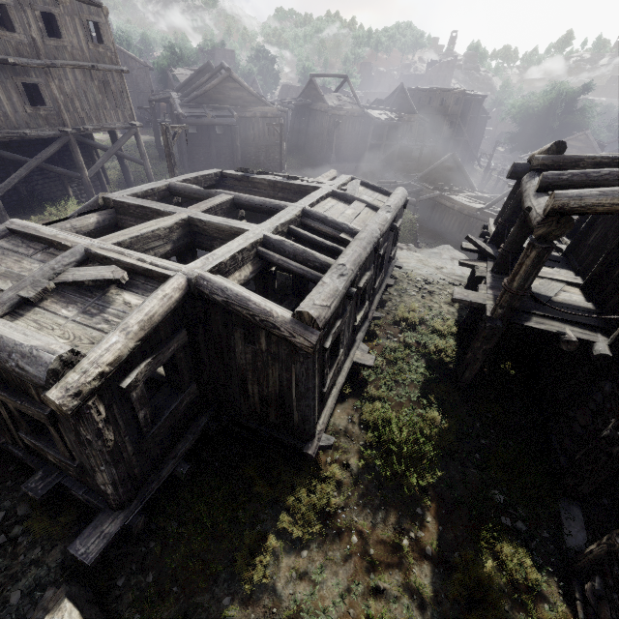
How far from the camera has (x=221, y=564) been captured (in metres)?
4.88

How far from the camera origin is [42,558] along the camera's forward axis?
194 inches

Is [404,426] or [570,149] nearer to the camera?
[404,426]

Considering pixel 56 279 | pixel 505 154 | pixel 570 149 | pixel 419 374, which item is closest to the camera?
pixel 56 279

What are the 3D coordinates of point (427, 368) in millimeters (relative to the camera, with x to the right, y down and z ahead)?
(3368, 1691, 8797)

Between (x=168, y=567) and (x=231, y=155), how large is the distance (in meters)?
32.1

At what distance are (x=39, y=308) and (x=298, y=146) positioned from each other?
45.4m

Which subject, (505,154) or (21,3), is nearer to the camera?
(21,3)

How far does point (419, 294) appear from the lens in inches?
482

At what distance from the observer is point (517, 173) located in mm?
10633

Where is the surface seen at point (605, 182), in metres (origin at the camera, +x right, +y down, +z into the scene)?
(6.27, -2.69, 6.55)

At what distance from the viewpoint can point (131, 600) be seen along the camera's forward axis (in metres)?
4.59

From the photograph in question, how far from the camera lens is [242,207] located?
9.12m

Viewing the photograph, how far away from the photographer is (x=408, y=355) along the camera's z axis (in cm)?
930

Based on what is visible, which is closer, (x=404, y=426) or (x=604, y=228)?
(x=404, y=426)

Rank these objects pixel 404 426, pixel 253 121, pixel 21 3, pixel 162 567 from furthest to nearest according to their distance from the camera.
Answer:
1. pixel 253 121
2. pixel 21 3
3. pixel 404 426
4. pixel 162 567

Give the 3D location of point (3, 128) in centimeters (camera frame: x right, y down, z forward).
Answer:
(-1392, -824, 1407)

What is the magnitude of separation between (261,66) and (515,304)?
313ft

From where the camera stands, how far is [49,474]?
540cm

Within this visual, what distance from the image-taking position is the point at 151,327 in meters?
4.60

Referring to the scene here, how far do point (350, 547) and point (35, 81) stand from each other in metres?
22.4

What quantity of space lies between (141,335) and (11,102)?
17.8 m

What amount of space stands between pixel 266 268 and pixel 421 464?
5553mm
